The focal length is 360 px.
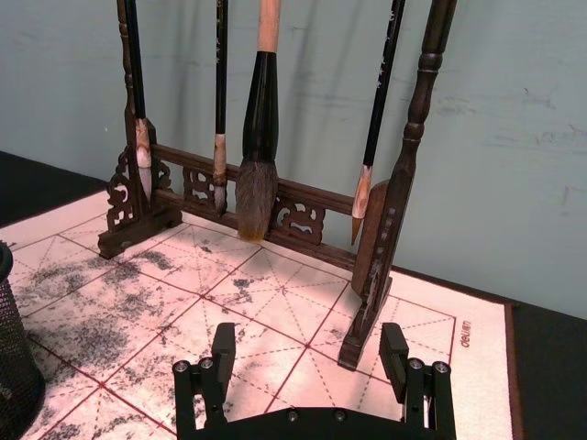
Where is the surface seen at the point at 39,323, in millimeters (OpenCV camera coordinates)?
(-195, 78, 272)

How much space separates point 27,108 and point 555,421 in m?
0.689

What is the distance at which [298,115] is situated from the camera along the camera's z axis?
38.5cm

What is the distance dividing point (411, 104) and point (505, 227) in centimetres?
19.1

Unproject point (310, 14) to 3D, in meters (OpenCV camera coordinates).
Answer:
(0.015, -0.200, 0.345)

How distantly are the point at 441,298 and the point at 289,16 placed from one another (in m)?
0.310

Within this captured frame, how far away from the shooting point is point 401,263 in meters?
0.389

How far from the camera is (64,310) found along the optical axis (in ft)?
0.937

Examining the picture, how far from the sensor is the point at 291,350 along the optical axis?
268 mm

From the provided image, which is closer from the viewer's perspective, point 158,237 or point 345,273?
point 345,273

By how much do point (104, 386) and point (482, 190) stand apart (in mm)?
344

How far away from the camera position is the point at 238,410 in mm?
222

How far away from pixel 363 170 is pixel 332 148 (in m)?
0.150

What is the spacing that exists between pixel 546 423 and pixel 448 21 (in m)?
0.252

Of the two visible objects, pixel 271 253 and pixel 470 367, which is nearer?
pixel 470 367

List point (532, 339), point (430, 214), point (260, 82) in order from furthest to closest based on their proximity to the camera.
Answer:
1. point (430, 214)
2. point (532, 339)
3. point (260, 82)

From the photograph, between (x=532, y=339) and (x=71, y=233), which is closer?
(x=532, y=339)

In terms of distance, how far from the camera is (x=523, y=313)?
319mm

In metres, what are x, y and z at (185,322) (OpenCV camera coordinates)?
(-0.086, 0.080, 0.284)

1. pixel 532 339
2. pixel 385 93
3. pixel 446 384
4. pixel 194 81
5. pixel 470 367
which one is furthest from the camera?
pixel 194 81

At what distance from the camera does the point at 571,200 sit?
0.309 m

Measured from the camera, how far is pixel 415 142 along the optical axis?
0.226 metres

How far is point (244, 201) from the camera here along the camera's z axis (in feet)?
0.895
